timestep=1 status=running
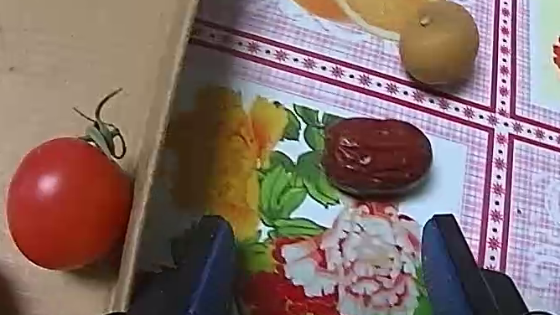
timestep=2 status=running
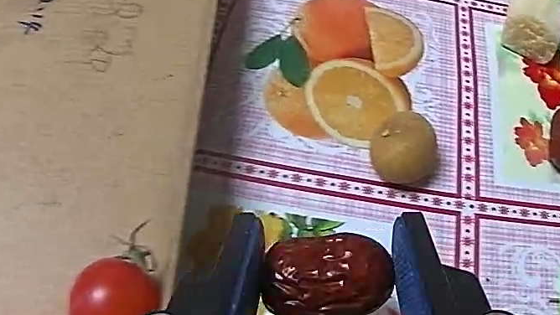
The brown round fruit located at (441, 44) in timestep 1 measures 0.026 meters across.
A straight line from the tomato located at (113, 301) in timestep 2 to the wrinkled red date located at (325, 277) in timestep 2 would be 0.066 meters long.
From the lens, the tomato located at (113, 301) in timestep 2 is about 0.135 meters away.
